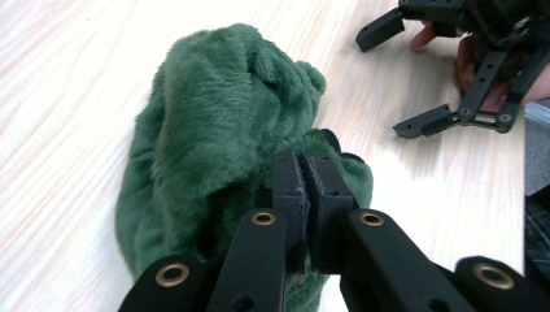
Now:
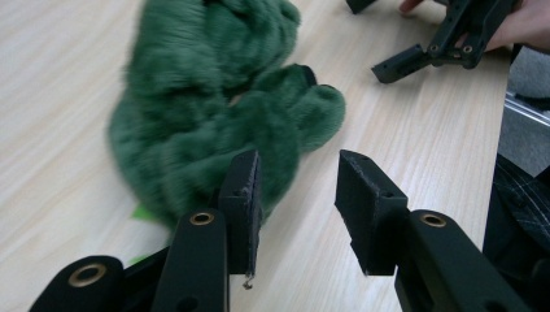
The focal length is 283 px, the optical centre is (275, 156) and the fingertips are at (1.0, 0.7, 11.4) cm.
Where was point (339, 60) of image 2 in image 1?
[354, 112]
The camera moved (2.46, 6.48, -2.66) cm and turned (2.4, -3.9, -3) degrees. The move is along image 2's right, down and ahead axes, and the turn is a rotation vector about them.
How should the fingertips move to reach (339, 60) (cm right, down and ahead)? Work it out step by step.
Match in image 1: (354, 112)
Lens distortion: small
Corrected for the turn = (354, 112) rotated by (-2.4, 3.9, 3) degrees = (377, 128)
Shift in y = 128 - 60 = 68 px
Pixels from centre = 128 - 156 = -28 px
Depth = (focal length * move down - pixels from centre * move ahead) / shift = (283 * 6.48 - (-28) * (-2.66)) / 68 = (1833.84 - 74.48) / 68 = 1759.36 / 68 = 25.9 cm
Right of the camera = (x - centre x) * depth / focal length = (339 - 275) * 25.9 / 283 = 5.9 cm
Down from the camera = (y - centre y) * depth / focal length = (60 - 156) * 25.9 / 283 = -8.8 cm
Offset = (right, down, depth) - fingertips = (5.9, -8.8, 25.9) - (1.0, 0.7, 11.4) = (4.9, -9.5, 14.5) cm
Between the fingers? no
